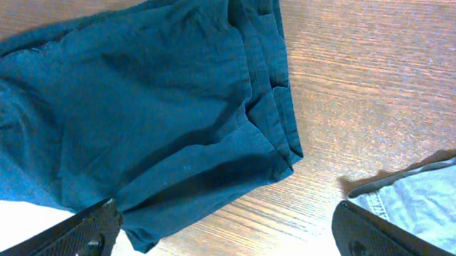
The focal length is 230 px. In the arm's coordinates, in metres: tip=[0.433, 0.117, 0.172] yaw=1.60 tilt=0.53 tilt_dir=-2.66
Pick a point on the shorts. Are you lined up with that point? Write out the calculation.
Shorts: pixel (142, 107)
Where the gripper would land: (264, 164)
Gap right in the image ~ -0.155 m
Gap up in the image ~ 0.070 m
Image right, in the arm's axes = (cos(yaw), sin(yaw)) = (cos(1.60), sin(1.60)) = (-0.029, 1.000)
Image up, in the arm's axes = (-sin(yaw), cos(yaw)) = (-1.000, -0.029)
Move = gap right * image right + gap up * image up = -0.155 * (-0.029, 1.000) + 0.070 * (-1.000, -0.029) = (-0.066, -0.157) m
Target = tip + move = (0.433, 0.117) + (-0.066, -0.157) = (0.367, -0.040) m
Length of the move = sqrt((-0.066)**2 + (-0.157)**2) = 0.170 m
Lined up (within 0.02 m)? 0.170 >= 0.02, so no
